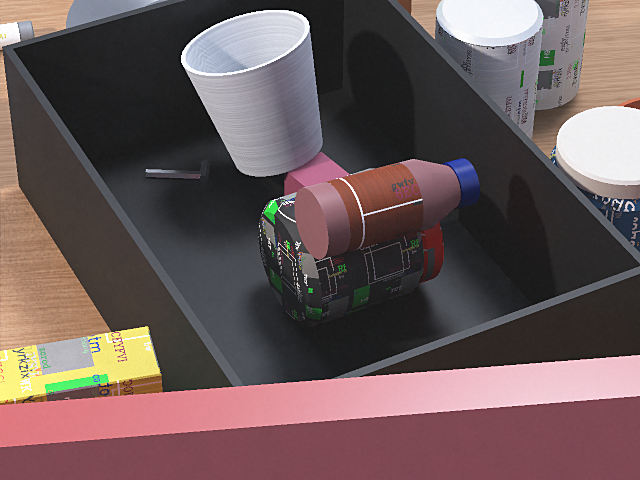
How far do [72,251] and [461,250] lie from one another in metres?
0.261

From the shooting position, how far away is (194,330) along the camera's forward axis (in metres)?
1.123

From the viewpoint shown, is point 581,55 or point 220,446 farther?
point 581,55

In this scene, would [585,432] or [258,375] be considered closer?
[585,432]

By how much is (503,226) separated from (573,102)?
203 mm

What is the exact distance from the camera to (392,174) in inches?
48.02

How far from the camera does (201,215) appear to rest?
137.7 centimetres

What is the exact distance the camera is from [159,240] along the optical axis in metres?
1.357

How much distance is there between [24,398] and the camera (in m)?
1.000

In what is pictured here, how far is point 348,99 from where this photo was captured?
58.20 inches

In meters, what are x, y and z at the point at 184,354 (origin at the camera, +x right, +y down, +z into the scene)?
(-0.078, 0.066, 1.156)

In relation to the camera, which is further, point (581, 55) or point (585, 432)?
point (581, 55)

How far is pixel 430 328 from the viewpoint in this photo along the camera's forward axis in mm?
1294

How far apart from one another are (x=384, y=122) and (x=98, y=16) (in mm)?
256

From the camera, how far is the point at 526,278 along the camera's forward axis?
1.307 meters

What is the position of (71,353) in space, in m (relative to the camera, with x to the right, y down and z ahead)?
(-0.127, 0.058, 1.023)

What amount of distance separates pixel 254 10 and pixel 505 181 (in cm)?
23.5
